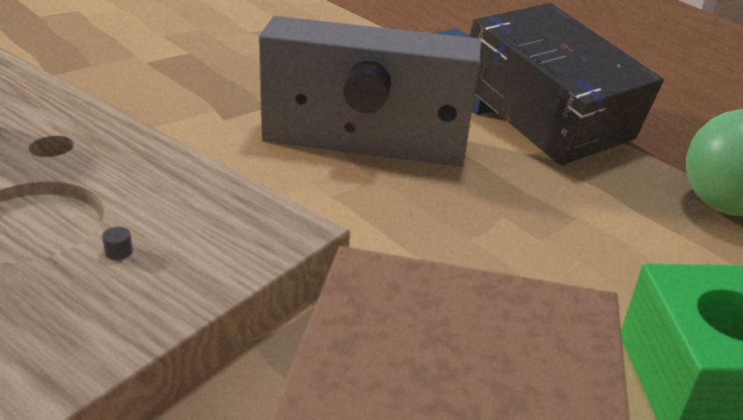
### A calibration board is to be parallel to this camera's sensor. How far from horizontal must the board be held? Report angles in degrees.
roughly 56°

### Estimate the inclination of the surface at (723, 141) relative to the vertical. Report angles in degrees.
roughly 39°

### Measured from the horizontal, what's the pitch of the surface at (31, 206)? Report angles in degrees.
roughly 0°

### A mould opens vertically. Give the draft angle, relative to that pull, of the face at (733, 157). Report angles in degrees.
roughly 27°

